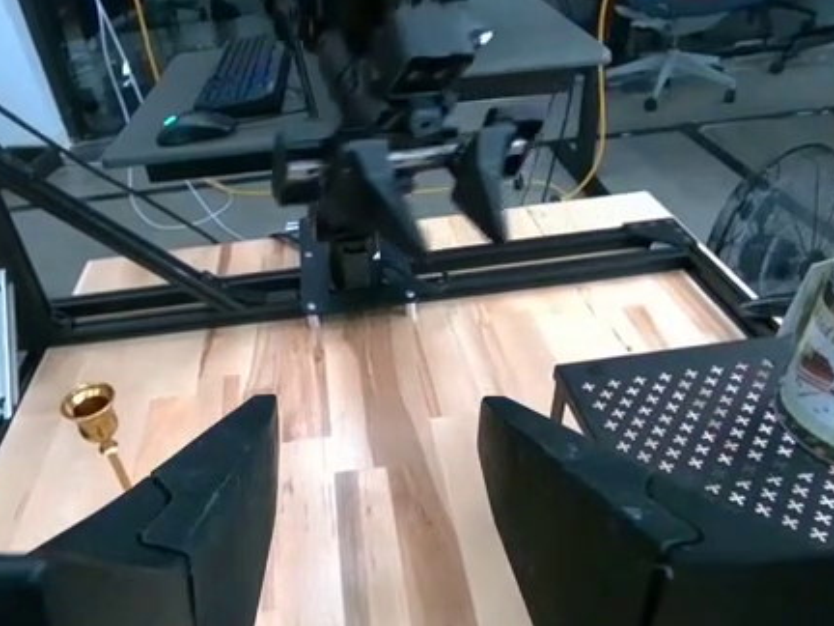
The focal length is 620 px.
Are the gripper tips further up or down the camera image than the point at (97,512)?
Up

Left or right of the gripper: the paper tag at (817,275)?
Right

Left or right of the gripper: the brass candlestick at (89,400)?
Left

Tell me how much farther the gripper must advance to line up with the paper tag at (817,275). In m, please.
0.221 m

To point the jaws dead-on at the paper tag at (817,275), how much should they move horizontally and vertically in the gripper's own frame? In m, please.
Right by 0.249 m, down by 0.042 m

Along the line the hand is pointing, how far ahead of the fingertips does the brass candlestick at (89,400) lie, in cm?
24.7 cm

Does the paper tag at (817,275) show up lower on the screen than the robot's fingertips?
No

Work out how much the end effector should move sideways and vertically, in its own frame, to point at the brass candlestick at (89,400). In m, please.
Left by 0.162 m, down by 0.132 m

